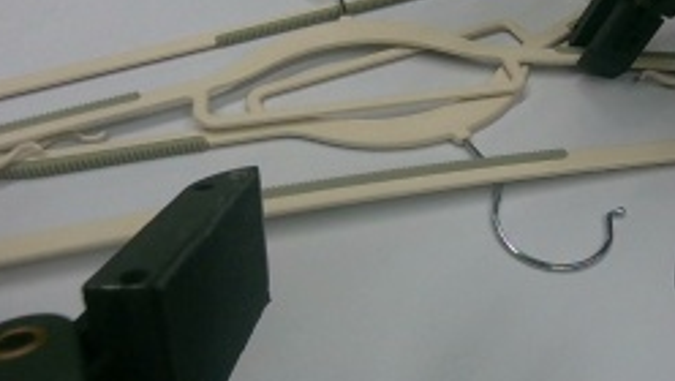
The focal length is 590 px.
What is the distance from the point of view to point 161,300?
0.229ft

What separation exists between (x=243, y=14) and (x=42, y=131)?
122 mm

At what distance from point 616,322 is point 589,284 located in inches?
0.67

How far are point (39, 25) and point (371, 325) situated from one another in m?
0.254

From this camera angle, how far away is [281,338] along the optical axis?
0.663 feet

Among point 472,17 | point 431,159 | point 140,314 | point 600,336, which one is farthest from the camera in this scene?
point 472,17

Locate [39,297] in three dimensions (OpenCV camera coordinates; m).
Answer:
(-0.099, 0.036, 0.219)

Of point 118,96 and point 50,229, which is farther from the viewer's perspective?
point 118,96

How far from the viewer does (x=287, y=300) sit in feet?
0.696

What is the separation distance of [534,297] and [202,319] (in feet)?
0.512

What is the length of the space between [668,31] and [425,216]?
0.206 meters

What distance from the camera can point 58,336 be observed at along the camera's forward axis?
2.74 inches

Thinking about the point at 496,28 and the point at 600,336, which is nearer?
the point at 600,336

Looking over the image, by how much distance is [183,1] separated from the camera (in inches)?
13.88

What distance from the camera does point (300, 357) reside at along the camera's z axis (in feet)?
0.647

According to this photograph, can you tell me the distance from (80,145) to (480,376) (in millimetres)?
193

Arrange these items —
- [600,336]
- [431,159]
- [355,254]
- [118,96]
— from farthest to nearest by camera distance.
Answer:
[118,96], [431,159], [355,254], [600,336]

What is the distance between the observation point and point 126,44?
0.324 meters

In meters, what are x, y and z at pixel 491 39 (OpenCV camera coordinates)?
(0.086, -0.084, 0.318)

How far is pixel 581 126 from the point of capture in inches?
10.47

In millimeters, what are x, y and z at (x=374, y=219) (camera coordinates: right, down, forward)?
(15, 11, 235)

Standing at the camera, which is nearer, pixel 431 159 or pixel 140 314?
pixel 140 314

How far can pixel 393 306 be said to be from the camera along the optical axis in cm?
20.8
